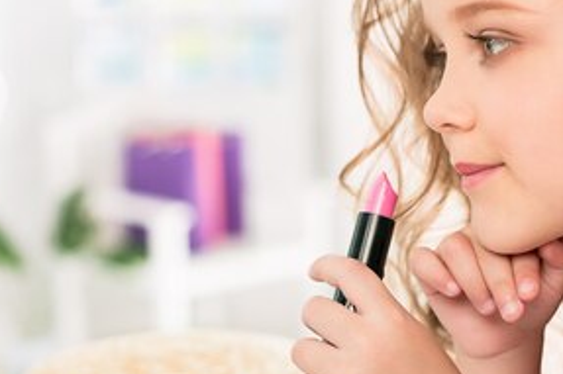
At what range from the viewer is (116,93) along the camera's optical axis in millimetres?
3146

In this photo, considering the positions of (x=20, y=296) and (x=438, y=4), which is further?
(x=20, y=296)

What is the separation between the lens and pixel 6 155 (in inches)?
119

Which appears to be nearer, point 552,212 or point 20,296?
point 552,212

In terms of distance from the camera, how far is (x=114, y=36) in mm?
3191

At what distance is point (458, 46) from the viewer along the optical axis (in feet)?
2.44

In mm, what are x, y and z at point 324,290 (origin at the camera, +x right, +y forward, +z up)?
(78, 2429, -187)

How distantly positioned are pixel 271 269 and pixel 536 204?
7.02 feet

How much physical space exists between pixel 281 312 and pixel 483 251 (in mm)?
2419

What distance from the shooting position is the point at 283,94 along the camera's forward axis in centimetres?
315

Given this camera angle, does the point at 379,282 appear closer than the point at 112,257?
Yes

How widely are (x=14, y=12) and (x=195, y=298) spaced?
2.47 feet

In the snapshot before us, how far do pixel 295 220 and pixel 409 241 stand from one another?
215 cm

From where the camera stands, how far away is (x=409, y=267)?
93cm

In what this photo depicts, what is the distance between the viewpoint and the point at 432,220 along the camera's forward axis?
0.96m

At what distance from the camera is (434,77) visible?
3.03 ft

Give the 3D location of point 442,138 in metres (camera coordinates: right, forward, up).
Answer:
(0.10, 0.83, 0.03)

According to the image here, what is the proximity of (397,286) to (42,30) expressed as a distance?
1799 millimetres

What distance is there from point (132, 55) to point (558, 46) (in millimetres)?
2550

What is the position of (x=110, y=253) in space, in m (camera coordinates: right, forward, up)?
(-0.37, 2.97, -0.15)

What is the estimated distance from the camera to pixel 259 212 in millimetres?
3142
